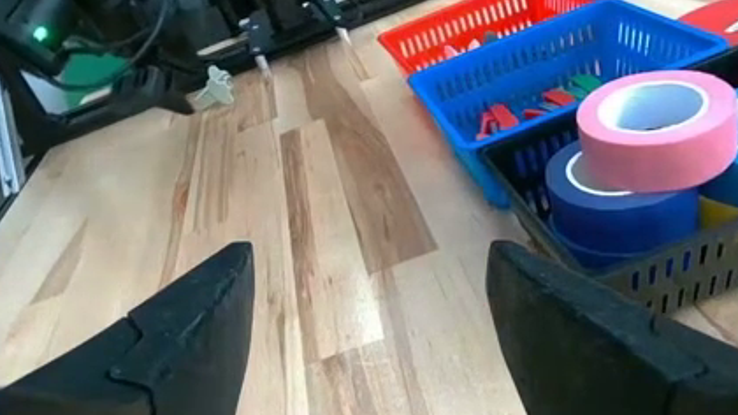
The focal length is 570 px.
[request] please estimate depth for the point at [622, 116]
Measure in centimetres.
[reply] 26.5 cm
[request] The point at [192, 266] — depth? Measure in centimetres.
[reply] 40.4 cm
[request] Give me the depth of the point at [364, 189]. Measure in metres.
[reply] 0.413 m
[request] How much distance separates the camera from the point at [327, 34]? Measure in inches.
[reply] 28.1 in
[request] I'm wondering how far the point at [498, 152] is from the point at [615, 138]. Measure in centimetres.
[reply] 7.2 cm
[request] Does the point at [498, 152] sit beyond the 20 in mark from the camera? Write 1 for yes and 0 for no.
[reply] 0
